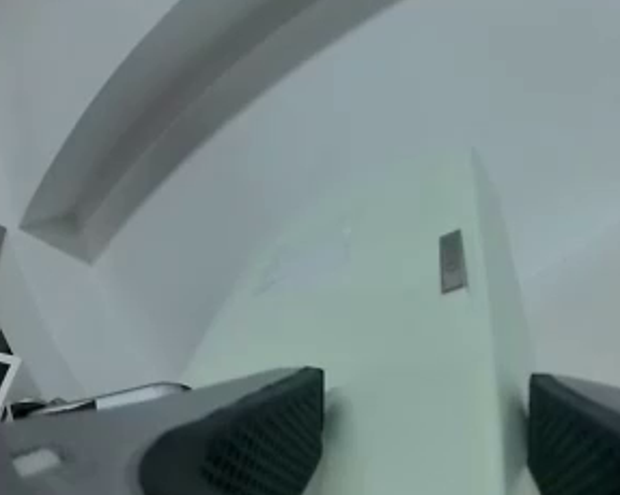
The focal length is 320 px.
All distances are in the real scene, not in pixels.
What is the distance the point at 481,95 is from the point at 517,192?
0.610ft

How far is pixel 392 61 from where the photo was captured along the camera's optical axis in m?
0.517

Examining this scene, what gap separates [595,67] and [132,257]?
44.08 inches

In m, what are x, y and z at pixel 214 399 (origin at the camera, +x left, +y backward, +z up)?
(0.024, -0.079, -0.036)

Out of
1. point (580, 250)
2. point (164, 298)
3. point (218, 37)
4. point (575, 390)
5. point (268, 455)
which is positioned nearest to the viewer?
point (575, 390)

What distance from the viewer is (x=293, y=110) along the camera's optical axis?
61.1 centimetres

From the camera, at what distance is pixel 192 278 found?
785mm

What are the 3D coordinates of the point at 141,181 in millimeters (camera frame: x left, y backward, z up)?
(420, -802, 150)

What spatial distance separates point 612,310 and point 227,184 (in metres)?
0.716

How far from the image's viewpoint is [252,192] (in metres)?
0.677

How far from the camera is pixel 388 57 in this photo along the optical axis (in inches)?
20.43

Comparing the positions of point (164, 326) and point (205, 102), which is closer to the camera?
point (205, 102)

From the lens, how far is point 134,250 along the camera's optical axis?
0.853 metres

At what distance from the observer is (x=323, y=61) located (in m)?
0.569

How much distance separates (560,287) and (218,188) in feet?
2.244

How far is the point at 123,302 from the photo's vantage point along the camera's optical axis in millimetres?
914

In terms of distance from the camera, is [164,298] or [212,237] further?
[164,298]
